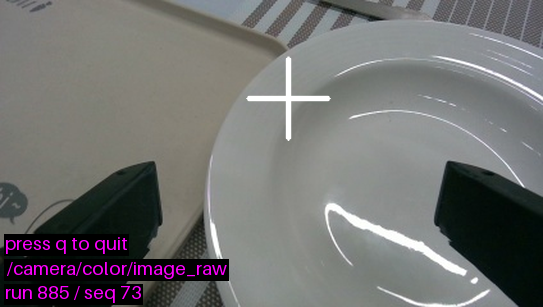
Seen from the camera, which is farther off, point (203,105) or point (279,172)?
Point (203,105), I'd say.
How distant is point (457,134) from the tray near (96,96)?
roughly 0.241 meters
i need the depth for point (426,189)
About 0.152 meters from the camera.
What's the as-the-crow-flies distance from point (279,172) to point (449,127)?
Roughly 0.109 meters in a straight line.
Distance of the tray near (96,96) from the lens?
The depth is 0.199 meters.
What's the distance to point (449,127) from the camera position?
Roughly 0.167 meters from the viewpoint.
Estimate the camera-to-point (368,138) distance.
I'd estimate 0.166 meters.
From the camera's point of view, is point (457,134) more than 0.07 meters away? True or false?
True
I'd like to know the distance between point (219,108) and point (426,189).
That's roughly 0.136 meters.
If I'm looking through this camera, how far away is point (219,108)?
Point (219,108) sits about 0.190 meters away.
